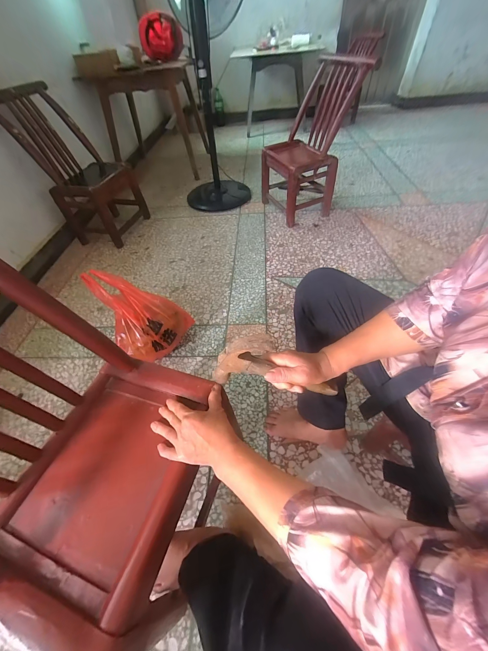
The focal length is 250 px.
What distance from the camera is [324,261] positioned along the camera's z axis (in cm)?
117.2

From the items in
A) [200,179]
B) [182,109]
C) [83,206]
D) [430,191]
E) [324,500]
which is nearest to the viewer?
[324,500]

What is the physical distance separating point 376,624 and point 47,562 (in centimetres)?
41.1

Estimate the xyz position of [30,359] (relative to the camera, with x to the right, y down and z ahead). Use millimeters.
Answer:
(-782, 123, 902)

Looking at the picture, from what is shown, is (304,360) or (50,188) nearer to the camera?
(304,360)

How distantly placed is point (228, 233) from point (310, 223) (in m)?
0.465

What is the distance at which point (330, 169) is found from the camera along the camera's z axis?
1225mm

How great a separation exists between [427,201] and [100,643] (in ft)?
6.601

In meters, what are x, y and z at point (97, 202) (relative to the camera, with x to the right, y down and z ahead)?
(-0.735, -0.619, 1.237)

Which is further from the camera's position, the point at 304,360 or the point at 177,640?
the point at 177,640

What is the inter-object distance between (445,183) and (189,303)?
1.725 m

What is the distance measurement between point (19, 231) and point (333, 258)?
1.438 m

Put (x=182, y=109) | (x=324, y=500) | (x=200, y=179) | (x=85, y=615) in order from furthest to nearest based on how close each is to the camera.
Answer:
1. (x=182, y=109)
2. (x=200, y=179)
3. (x=85, y=615)
4. (x=324, y=500)

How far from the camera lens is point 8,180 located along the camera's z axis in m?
1.033

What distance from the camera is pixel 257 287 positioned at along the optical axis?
3.594 feet

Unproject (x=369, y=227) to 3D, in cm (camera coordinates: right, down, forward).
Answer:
(66.8, -51.9, 131.1)

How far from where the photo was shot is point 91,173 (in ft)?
4.325

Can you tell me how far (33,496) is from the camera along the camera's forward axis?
386 millimetres

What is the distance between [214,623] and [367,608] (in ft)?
0.675

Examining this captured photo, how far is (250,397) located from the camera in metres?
0.787

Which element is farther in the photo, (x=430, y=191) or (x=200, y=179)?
(x=200, y=179)

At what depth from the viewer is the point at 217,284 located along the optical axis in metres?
1.126

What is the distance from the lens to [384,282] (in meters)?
1.057
